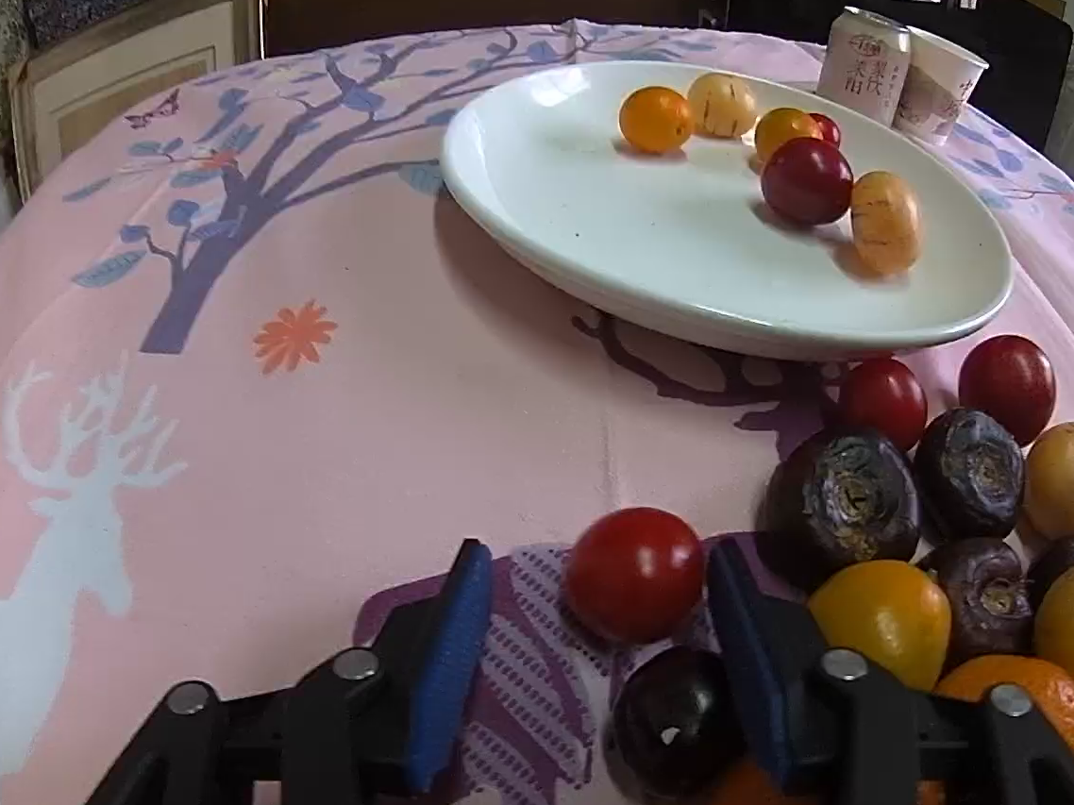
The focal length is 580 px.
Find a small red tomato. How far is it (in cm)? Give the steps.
Pixel: (634, 576)
Edge pixels: (627, 643), (640, 507)
Span in pixels = √((640 - 627)² + (643 - 507)²) = 137 px
True span ≈ 2.9 cm
Distance from the camera = focal length × true span / span in pixels = 580 × 2.9 / 137 = 12.3 cm
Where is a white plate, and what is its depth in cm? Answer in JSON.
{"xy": [671, 243], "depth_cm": 22.1}
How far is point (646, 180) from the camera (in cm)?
25.6
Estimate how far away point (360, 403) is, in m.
0.165
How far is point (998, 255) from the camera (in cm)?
20.2
